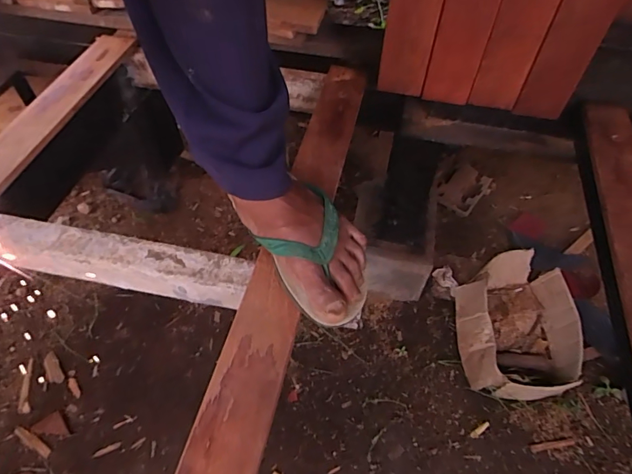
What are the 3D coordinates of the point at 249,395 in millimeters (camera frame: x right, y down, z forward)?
(-60, 143, 390)

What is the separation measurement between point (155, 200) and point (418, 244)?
859mm

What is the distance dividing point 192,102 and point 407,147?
666 mm

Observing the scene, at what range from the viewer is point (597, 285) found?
3.778ft

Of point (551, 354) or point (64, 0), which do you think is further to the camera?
point (551, 354)

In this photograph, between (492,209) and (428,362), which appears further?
(492,209)

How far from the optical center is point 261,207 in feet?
1.481

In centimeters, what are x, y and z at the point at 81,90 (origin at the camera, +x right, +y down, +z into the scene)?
(-36.2, -22.7, 68.1)

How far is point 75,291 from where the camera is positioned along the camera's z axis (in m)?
1.249

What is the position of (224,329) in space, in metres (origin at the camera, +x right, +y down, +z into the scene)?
(-0.254, 0.258, 1.210)

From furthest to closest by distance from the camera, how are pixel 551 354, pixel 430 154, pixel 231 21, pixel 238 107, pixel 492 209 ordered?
pixel 492 209 > pixel 551 354 > pixel 430 154 > pixel 238 107 > pixel 231 21

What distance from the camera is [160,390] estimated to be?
43.72 inches

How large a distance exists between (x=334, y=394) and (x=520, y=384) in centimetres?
44.3

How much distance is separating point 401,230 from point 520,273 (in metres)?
0.423

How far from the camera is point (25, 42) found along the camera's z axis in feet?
3.114

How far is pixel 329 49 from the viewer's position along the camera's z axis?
0.740 m

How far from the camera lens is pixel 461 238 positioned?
4.448 ft

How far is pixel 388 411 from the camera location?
1050 mm

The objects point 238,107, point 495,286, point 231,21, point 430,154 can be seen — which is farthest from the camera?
point 495,286

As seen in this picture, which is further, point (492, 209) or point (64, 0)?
point (492, 209)

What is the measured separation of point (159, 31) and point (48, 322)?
108.8cm

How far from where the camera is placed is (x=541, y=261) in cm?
114.5

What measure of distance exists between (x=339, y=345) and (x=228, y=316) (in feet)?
1.078
